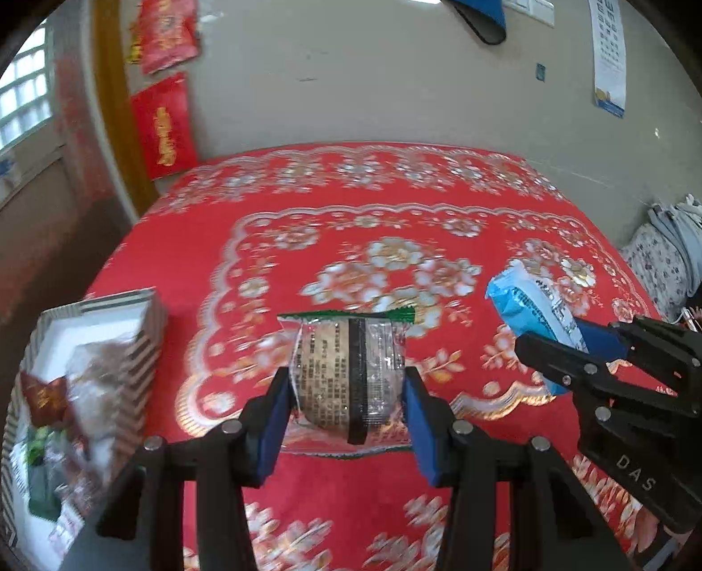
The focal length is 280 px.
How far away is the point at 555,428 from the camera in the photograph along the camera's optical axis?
145 millimetres

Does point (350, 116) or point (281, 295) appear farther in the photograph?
point (350, 116)

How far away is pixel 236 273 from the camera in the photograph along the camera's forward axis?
264 mm

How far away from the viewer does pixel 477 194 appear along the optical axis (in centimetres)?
39.1

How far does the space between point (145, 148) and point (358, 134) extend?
0.552 meters

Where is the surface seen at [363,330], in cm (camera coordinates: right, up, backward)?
(0.6, -1.9, -11.8)

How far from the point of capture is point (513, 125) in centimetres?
52.6

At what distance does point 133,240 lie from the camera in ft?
1.082

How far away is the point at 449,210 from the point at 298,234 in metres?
0.205

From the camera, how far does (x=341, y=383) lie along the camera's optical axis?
0.339ft

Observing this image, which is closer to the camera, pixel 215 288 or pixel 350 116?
pixel 215 288

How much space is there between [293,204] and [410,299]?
0.712 ft

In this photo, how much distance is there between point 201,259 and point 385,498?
0.295 metres

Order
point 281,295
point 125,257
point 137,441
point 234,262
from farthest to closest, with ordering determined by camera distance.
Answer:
point 125,257, point 234,262, point 281,295, point 137,441

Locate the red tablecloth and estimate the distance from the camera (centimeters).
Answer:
(350, 246), 29.2 centimeters

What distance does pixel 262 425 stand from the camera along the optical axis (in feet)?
0.246

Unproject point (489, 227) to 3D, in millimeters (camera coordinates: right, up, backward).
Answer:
(184, 80, -326)

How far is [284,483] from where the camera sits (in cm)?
13.2
